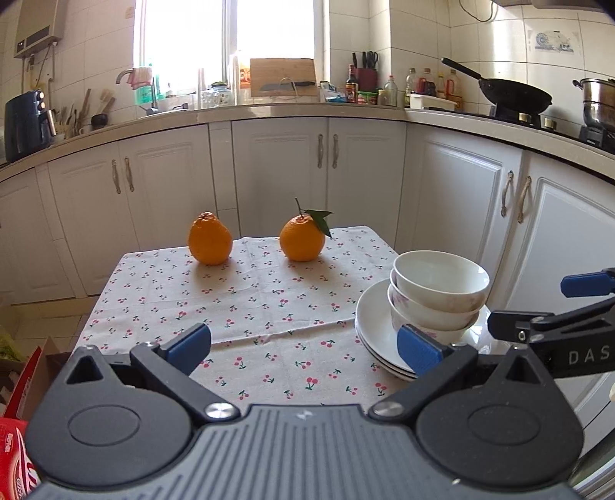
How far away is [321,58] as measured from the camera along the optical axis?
1.380 meters

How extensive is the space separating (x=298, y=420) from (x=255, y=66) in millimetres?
1608

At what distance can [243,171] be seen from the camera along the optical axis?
3.524 feet

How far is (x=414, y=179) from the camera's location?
1.170m

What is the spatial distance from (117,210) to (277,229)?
2.306 feet

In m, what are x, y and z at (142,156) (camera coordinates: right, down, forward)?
(-0.624, -0.393, 0.926)

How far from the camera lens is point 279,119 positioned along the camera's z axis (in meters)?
1.005

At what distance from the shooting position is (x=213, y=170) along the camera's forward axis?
1039 mm

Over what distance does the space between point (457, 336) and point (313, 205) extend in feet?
3.333

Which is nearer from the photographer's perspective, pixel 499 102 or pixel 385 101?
pixel 499 102

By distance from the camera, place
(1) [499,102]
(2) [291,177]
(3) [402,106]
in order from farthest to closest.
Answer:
(3) [402,106], (2) [291,177], (1) [499,102]

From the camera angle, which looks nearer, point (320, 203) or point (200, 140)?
point (200, 140)

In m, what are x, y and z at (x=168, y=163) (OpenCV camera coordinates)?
(-0.522, -0.368, 0.973)

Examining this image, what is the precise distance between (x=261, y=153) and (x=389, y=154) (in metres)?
0.562

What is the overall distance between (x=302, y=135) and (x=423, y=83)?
775mm

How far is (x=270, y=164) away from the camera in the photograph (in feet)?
3.570

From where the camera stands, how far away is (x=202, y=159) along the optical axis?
100.6 cm

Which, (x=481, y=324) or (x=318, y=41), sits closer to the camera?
(x=481, y=324)

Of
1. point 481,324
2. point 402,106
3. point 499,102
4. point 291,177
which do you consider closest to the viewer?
point 481,324

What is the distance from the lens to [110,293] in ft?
1.368

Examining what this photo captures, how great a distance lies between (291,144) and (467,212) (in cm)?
71.1

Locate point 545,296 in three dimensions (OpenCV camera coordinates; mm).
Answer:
(685, 107, 596)

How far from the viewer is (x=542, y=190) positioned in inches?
22.12
